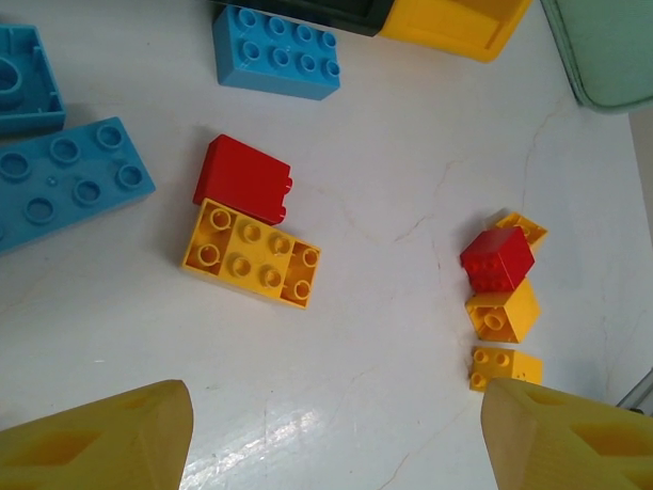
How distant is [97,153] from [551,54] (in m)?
0.456

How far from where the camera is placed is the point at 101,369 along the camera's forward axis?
0.544 ft

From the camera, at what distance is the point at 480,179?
33.4 centimetres

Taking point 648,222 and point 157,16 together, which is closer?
point 157,16

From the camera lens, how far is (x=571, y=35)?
0.427 meters

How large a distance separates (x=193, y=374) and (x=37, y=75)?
13.1 centimetres

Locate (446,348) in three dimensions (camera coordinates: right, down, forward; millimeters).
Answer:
(83, 71, 288)

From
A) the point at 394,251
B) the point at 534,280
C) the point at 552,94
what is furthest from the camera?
the point at 552,94

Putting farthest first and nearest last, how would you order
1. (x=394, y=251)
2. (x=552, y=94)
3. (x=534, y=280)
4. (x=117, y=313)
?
1. (x=552, y=94)
2. (x=534, y=280)
3. (x=394, y=251)
4. (x=117, y=313)

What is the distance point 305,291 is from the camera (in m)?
0.201

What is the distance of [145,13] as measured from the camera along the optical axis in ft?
0.627

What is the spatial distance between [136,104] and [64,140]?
0.046 meters

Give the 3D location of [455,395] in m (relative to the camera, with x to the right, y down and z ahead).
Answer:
(0.089, 0.104, 0.288)

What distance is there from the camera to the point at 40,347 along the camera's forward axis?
0.508ft

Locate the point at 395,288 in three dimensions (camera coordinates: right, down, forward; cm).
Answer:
(4.3, 2.8, 26.5)

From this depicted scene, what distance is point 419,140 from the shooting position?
295mm

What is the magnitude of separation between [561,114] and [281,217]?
37.2cm

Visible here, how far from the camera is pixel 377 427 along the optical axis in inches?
9.63

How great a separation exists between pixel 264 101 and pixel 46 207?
0.120 meters

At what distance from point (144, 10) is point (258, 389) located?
0.185 meters

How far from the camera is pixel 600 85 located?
0.433 metres

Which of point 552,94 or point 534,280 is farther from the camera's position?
point 552,94
